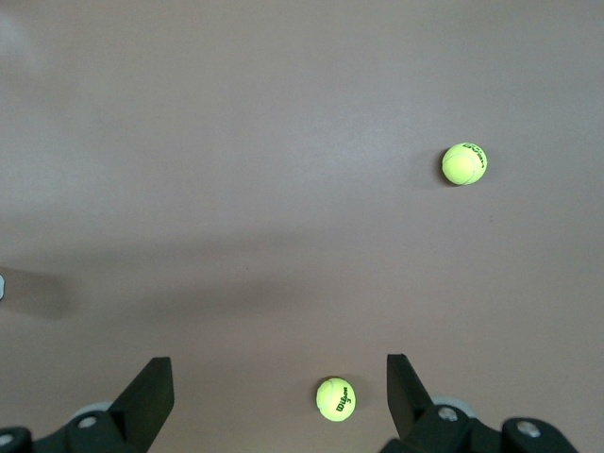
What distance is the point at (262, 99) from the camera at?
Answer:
~60.4 cm
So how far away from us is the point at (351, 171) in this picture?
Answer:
~61.9 cm
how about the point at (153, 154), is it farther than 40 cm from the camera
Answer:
yes
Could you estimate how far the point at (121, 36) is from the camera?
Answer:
~59.2 cm
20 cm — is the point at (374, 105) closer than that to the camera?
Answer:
no
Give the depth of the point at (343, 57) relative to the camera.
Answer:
~59.5 cm
